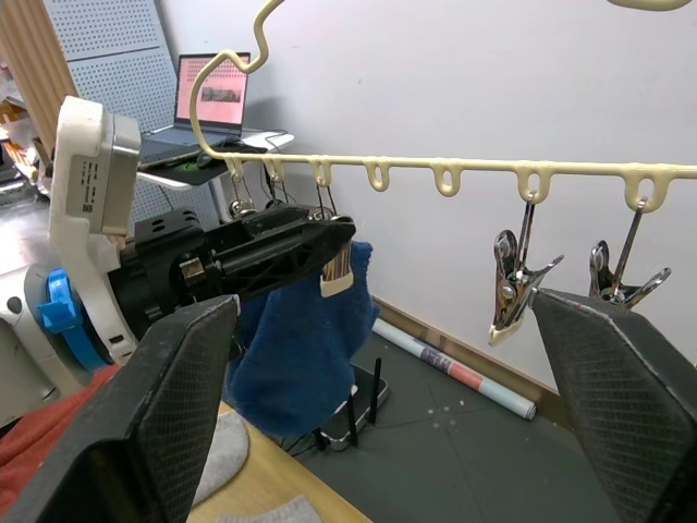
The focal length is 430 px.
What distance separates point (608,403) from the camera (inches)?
About 2.9 inches.
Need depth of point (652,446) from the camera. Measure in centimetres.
Roughly 6.4 centimetres from the viewpoint.
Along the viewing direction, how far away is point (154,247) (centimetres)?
The camera is 17.4 centimetres from point (154,247).
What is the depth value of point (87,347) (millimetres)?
I'd say 177 millimetres.
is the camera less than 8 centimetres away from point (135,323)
No
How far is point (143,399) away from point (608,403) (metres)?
Estimated: 0.078 metres.
